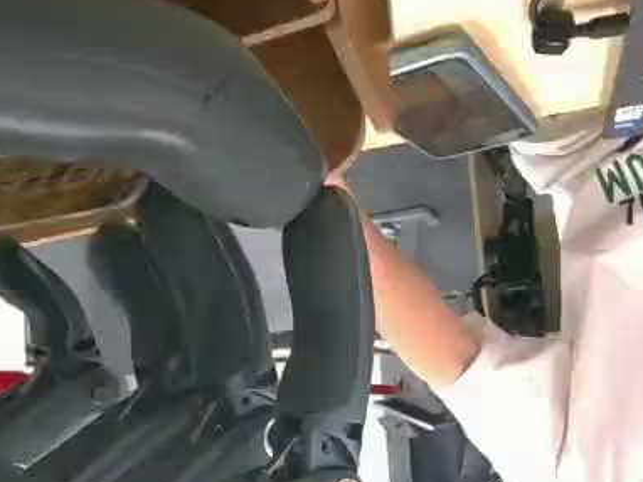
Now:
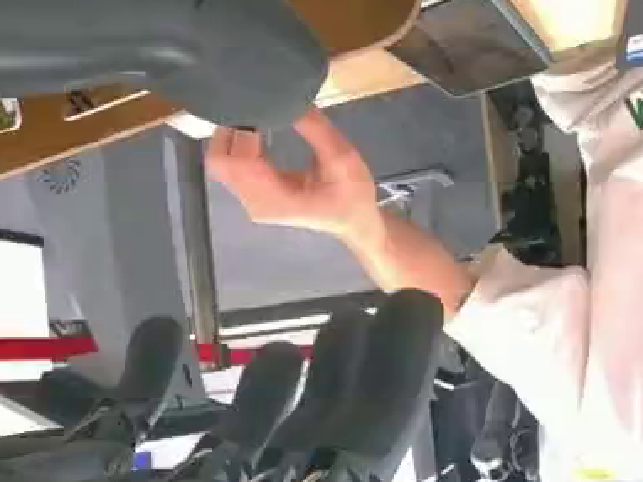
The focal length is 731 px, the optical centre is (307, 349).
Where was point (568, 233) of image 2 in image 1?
[549, 284]
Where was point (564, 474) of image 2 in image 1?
out of view
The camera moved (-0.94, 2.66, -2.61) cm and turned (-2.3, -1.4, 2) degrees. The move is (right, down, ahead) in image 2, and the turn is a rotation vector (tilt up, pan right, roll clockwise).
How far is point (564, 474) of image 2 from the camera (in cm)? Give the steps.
Match in image 1: out of view, so can't triangulate
Depth: about 193.1 cm
